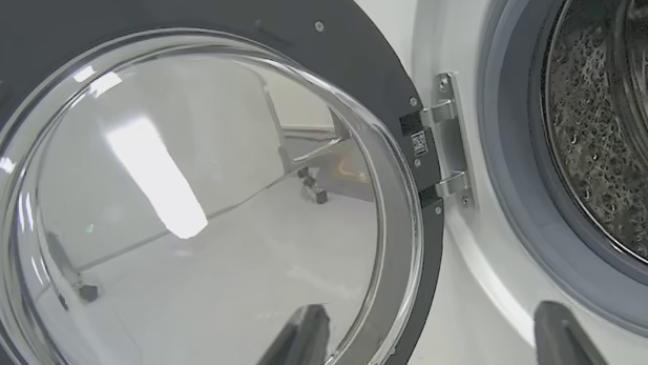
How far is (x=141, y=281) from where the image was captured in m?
0.380

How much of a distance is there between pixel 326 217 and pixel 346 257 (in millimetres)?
44

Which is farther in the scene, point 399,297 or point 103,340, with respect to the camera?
point 399,297

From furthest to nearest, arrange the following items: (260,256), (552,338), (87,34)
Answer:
(260,256)
(87,34)
(552,338)

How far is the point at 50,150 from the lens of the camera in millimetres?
345

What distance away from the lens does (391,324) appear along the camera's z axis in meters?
0.471

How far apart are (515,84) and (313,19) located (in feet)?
0.598

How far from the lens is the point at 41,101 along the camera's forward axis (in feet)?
1.112

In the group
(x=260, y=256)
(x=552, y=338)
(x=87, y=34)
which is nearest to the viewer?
(x=552, y=338)

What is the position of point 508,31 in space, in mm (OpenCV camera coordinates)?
(148, -123, 412)

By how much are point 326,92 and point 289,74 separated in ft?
0.098

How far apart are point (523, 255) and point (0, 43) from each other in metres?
0.429

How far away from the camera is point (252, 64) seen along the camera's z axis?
0.398 m

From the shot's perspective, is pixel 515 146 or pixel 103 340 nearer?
pixel 103 340

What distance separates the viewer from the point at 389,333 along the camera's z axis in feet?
1.537

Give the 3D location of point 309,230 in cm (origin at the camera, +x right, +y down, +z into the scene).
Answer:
(-1.3, 4.1, 44.8)

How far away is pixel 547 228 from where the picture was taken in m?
0.461

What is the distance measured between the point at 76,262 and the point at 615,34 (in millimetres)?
637

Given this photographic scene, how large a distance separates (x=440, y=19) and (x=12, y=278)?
37.7 centimetres

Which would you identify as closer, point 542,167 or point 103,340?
point 103,340

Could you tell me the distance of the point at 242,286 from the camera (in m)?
0.424

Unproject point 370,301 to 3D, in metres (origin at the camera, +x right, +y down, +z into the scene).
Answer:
(0.041, 0.110, 0.475)

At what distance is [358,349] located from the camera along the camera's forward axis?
466mm
